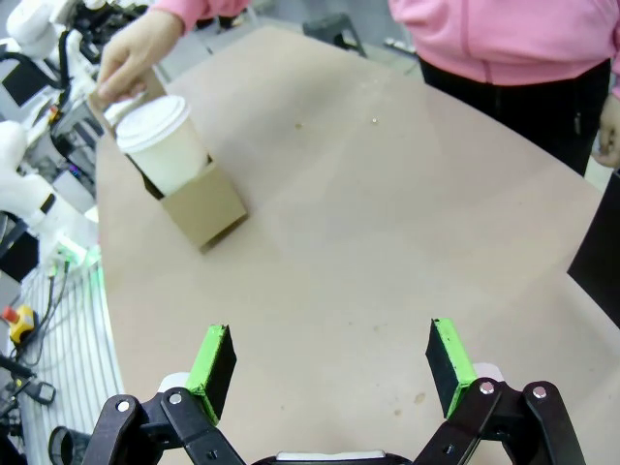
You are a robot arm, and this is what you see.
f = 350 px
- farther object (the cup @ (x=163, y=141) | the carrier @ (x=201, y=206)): The carrier
